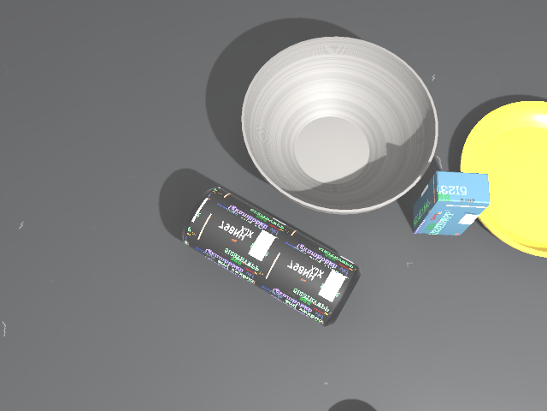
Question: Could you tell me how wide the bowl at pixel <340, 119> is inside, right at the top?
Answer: approx. 15.2 cm

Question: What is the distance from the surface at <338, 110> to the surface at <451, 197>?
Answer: approx. 14.7 cm

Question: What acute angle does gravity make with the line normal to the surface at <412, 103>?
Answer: approx. 58 degrees

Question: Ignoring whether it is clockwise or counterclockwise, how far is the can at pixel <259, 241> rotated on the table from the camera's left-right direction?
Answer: approx. 30 degrees

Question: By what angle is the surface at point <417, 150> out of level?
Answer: approx. 56 degrees

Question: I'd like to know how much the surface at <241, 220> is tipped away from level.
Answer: approx. 12 degrees

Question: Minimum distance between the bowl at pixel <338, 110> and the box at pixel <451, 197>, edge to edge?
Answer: approx. 0.6 cm

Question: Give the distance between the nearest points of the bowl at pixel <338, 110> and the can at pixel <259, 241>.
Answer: approx. 1.8 cm

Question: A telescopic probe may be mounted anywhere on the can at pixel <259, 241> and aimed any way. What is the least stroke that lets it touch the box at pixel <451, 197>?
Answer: approx. 6.4 cm

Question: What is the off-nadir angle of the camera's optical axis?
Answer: approx. 21 degrees

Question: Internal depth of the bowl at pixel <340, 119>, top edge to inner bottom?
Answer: approx. 5.4 cm

